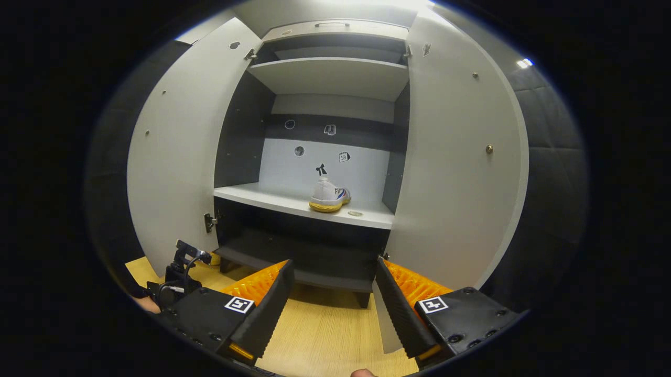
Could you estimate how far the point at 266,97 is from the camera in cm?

49.5

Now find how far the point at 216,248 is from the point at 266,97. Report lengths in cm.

61.2

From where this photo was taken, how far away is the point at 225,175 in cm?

41.3

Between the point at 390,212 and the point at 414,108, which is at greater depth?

point at 390,212

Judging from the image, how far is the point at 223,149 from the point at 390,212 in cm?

50.6

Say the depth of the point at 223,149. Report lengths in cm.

37.1

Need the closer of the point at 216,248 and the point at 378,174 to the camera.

point at 216,248

